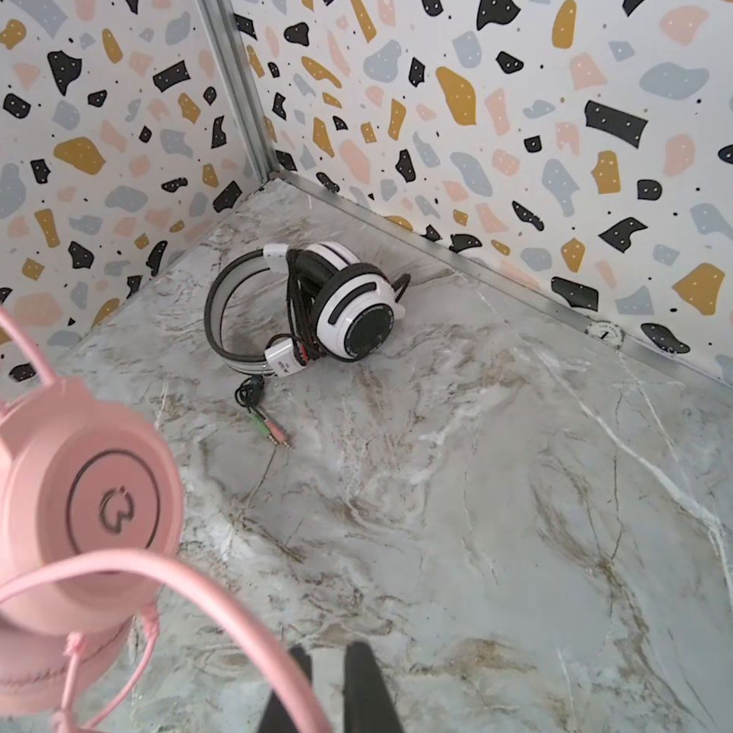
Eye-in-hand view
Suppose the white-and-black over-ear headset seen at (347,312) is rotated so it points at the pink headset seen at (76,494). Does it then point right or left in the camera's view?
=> left
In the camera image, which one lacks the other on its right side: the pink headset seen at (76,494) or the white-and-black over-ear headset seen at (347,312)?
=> the white-and-black over-ear headset
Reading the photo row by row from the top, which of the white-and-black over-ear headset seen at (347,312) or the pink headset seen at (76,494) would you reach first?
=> the white-and-black over-ear headset
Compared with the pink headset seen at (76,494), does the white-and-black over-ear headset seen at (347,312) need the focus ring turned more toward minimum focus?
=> no
